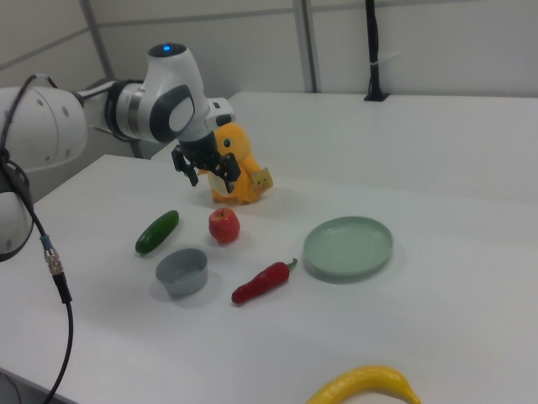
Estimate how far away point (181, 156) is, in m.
1.109
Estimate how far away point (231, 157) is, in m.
1.062
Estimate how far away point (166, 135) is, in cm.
88.5
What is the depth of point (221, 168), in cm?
109.1
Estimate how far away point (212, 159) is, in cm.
106.5
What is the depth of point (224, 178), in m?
1.094
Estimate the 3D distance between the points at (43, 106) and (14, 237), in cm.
18.5
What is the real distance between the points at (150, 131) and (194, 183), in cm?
30.2
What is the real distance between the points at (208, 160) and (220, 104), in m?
0.123
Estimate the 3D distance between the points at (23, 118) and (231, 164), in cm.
49.6
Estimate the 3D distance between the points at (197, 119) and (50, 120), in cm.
35.6
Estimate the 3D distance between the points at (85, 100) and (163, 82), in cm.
13.3
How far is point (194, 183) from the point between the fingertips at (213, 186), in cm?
4.4
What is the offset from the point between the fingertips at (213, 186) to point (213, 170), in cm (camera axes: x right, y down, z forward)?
0.8, -3.2, -7.3
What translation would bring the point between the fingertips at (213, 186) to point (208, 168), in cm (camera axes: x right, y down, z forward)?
-0.1, -3.5, -7.2
